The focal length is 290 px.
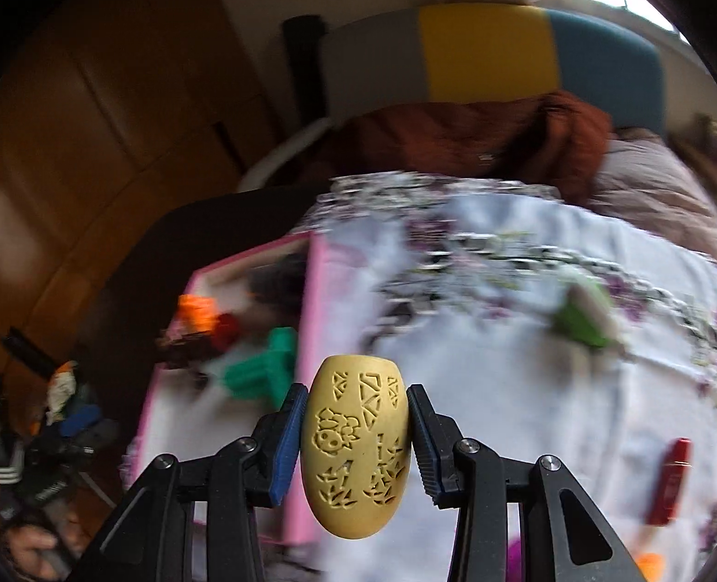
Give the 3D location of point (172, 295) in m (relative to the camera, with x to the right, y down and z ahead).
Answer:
(-0.308, 0.001, 0.399)

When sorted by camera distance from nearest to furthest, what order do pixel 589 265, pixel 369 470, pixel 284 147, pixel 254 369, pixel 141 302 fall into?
pixel 369 470 → pixel 254 369 → pixel 589 265 → pixel 141 302 → pixel 284 147

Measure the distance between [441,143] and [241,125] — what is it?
39.70 inches

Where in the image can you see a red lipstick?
[670,483]

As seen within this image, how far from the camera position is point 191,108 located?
2.751 feet

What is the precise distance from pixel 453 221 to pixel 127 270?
0.79 metres

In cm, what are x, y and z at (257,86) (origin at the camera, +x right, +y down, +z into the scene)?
(-49.7, -105.1, 109.6)

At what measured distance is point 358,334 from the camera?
9.85 inches

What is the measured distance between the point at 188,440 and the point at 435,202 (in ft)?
1.29

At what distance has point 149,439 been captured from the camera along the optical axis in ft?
0.66

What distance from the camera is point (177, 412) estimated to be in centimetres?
23.8

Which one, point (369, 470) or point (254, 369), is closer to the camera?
point (369, 470)

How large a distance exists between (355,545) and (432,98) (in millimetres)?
952

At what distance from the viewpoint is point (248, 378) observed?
0.20m

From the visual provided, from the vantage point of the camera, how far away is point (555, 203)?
0.30 meters

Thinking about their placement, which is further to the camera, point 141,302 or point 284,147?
point 284,147

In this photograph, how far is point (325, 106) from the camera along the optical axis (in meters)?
0.87

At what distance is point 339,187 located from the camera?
406mm
